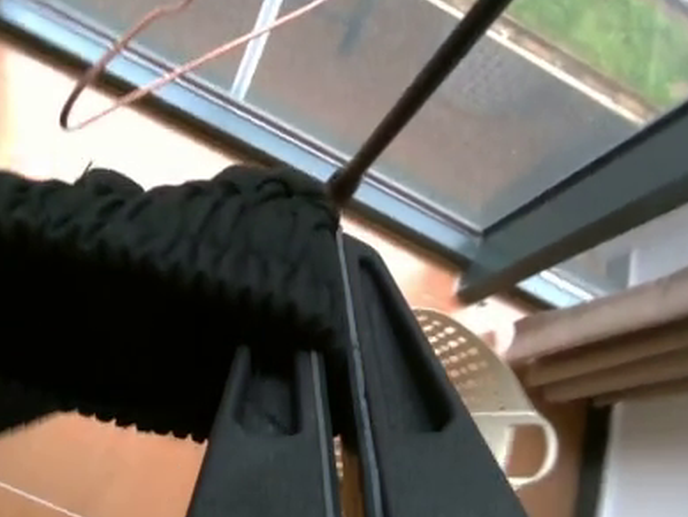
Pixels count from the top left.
Nearer to camera: point 275,121, or point 556,36?
Answer:
point 556,36
Of point 575,41 and point 642,270, which has the smaller depth?
Answer:
point 575,41
Give me the range from the camera to point 308,121. In m, please. Number only.
Answer:
1.46
Camera distance of point 497,308 in m? Number only.
Answer:
1.66
